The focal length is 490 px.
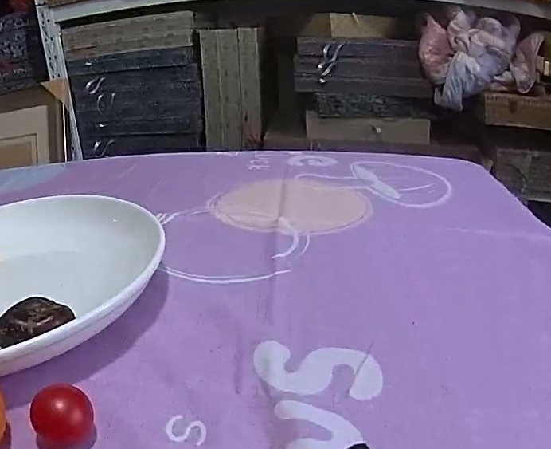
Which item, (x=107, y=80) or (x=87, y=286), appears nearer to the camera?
(x=87, y=286)

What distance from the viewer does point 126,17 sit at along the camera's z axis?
4.341 ft

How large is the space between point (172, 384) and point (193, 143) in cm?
123.3

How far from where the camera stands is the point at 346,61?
4.215 ft

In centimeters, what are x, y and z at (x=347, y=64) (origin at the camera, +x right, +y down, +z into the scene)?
(21.5, -43.5, 128.6)

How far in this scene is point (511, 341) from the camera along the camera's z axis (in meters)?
0.29

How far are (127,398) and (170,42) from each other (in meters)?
1.26

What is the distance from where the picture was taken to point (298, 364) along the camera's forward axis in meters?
0.27

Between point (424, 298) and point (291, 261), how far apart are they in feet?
0.36

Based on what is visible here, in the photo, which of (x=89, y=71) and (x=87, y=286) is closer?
(x=87, y=286)

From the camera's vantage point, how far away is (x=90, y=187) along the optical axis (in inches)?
22.84

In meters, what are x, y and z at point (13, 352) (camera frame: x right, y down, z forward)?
(-0.131, 0.062, 0.214)

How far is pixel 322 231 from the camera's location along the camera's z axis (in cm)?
44.0

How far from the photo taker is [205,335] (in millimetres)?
293

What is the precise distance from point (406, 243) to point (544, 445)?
229mm

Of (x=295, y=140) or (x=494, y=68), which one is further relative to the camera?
(x=295, y=140)

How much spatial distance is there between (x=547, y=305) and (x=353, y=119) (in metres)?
1.04

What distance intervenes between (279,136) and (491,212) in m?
0.97

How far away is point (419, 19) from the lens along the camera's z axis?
4.260 ft

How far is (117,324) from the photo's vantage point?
0.30 metres

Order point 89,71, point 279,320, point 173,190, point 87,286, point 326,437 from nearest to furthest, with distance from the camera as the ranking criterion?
point 326,437 < point 279,320 < point 87,286 < point 173,190 < point 89,71

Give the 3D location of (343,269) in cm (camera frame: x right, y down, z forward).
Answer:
(5.3, 3.3, 37.5)

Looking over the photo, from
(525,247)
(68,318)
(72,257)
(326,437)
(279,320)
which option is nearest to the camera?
(326,437)
